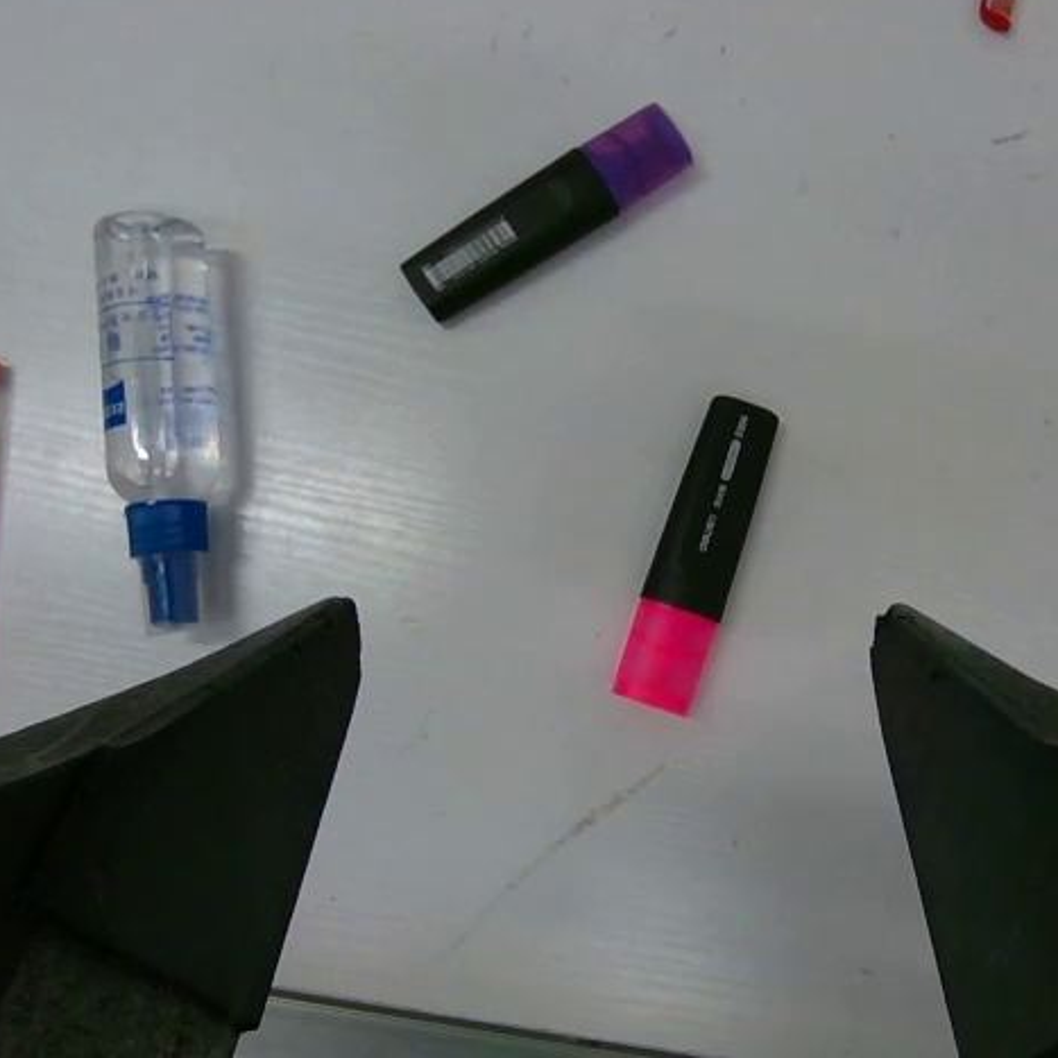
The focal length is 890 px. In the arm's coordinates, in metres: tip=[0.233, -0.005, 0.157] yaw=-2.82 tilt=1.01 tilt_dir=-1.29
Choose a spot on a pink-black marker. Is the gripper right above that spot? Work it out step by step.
Pink-black marker: at (701, 547)
Spot straight below the gripper: (607, 625)
Error right in the image: about 0.029 m
Error up in the image: about 0.025 m
Image right, in the arm's axes = (cos(yaw), sin(yaw)) = (cos(-2.82), sin(-2.82)) = (-0.949, -0.316)
Image up, in the arm's axes = (-sin(yaw), cos(yaw)) = (0.316, -0.949)
Move = error right * image right + error up * image up = 0.029 * (-0.949, -0.316) + 0.025 * (0.316, -0.949) = (-0.020, -0.033) m
New position = tip + move = (0.233, -0.005) + (-0.020, -0.033) = (0.213, -0.038) m
Length of the move = sqrt((-0.020)^2 + (-0.033)^2) = 0.039 m
Lined up (within 0.02 m)? 0.039 >= 0.02, so no
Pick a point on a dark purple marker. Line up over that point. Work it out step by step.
Dark purple marker: at (606, 175)
Spot straight below the gripper: (607, 625)
Error right in the image: about -0.002 m
Error up in the image: about 0.148 m
Image right, in the arm's axes = (cos(yaw), sin(yaw)) = (cos(-2.82), sin(-2.82)) = (-0.949, -0.316)
Image up, in the arm's axes = (-sin(yaw), cos(yaw)) = (0.316, -0.949)
Move = error right * image right + error up * image up = -0.002 * (-0.949, -0.316) + 0.148 * (0.316, -0.949) = (0.049, -0.140) m
New position = tip + move = (0.233, -0.005) + (0.049, -0.140) = (0.282, -0.145) m
Length of the move = sqrt(0.049^2 + (-0.140)^2) = 0.148 m
Lined up before moving (within 0.02 m)? 0.148 >= 0.02, so no
